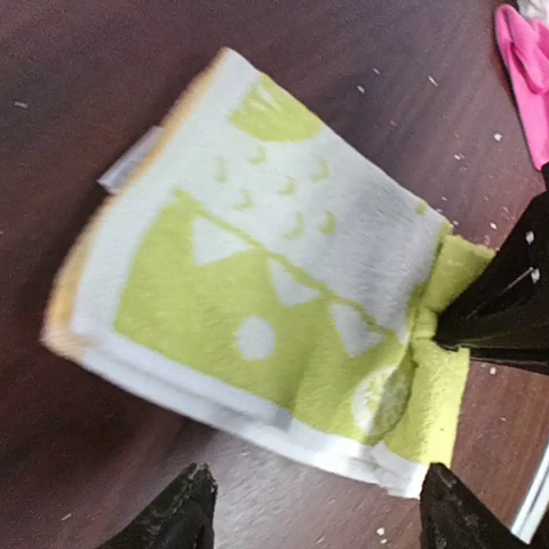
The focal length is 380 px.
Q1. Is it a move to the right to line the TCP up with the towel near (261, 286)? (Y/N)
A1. N.

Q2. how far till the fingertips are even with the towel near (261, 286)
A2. 2.8 in.

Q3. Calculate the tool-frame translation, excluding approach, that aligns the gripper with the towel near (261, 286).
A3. Left by 0.9 in / up by 1.0 in.

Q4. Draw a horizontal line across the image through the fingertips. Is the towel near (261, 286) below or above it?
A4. Above.

